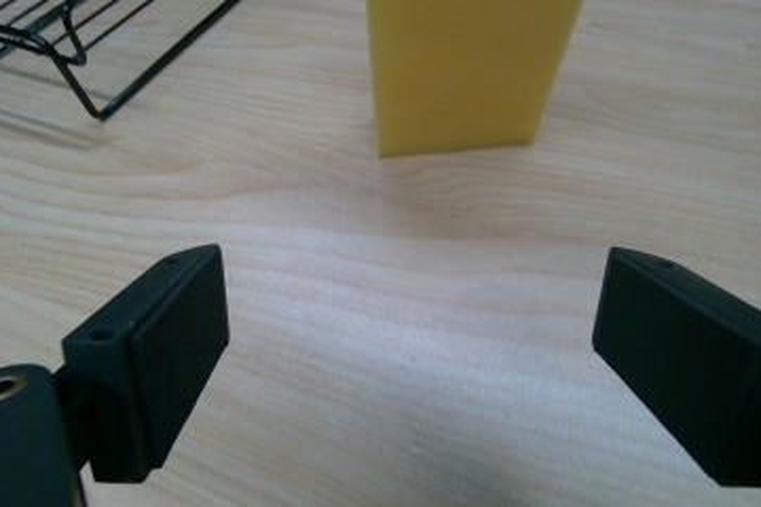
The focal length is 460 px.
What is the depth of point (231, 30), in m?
0.274
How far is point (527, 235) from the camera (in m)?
0.177
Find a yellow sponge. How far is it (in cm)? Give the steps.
Location: (466, 53)
Edge pixels: (375, 78), (552, 78)
Size in the image = 552 − 375 = 177 px
Physical size ≈ 6.6 cm
Depth = focal length × physical size ÷ size in the image = 460 × 6.6 ÷ 177 = 17.2 cm
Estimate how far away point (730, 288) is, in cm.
15.9
